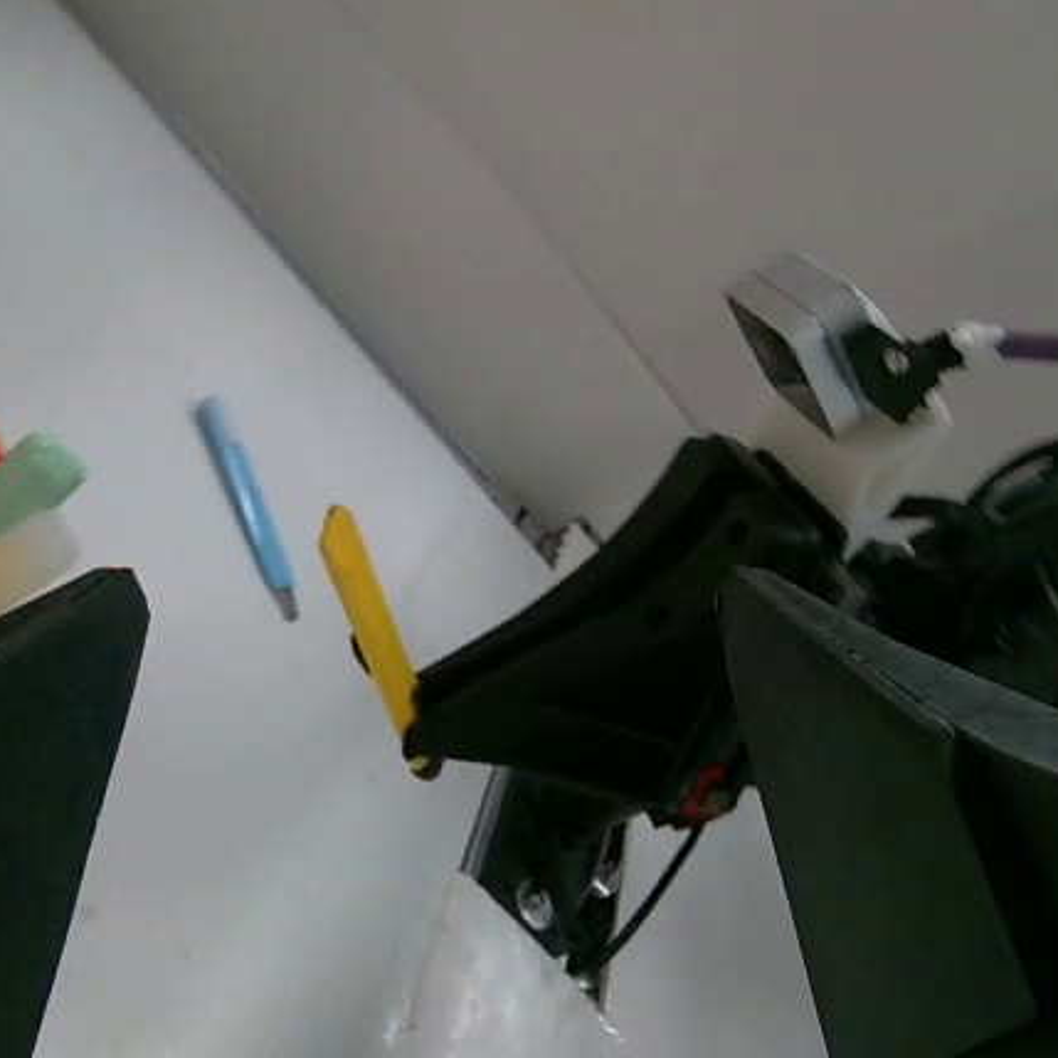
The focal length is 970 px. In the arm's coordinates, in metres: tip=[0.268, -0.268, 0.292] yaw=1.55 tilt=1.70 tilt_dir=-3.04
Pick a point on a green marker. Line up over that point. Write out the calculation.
Green marker: at (43, 472)
Where the gripper would land: left of the image
Gap right in the image ≈ -0.030 m, after correcting for the viewing angle (in raw pixels, the point is right of the landing spot)
Gap up in the image ≈ 0.133 m
Image right, in the arm's axes = (cos(yaw), sin(yaw)) = (cos(1.55), sin(1.55)) = (0.021, 1.000)
Image up, in the arm's axes = (-sin(yaw), cos(yaw)) = (-1.000, 0.021)
Move = gap right · image right + gap up · image up = -0.030 · (0.021, 1.000) + 0.133 · (-1.000, 0.021) = (-0.134, -0.027) m
Goal = tip + move = (0.268, -0.268) + (-0.134, -0.027) = (0.134, -0.295) m
Distance to move = √((-0.134)² + (-0.027)²) = 0.137 m
Lined up before moving (within 0.02 m)? 0.137 ≥ 0.02, so no
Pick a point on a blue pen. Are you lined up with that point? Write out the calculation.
Blue pen: at (228, 452)
Where the gripper would land: left of the image
Gap right in the image ≈ 0.077 m
Gap up in the image ≈ 0.336 m
Image right, in the arm's axes = (cos(yaw), sin(yaw)) = (cos(1.55), sin(1.55)) = (0.021, 1.000)
Image up, in the arm's axes = (-sin(yaw), cos(yaw)) = (-1.000, 0.021)
Move = gap right · image right + gap up · image up = 0.077 · (0.021, 1.000) + 0.336 · (-1.000, 0.021) = (-0.334, 0.084) m
Goal = tip + move = (0.268, -0.268) + (-0.334, 0.084) = (-0.066, -0.184) m
Distance to move = √((-0.334)² + 0.084²) = 0.344 m
Lined up (within 0.02 m)? 0.344 ≥ 0.02, so no
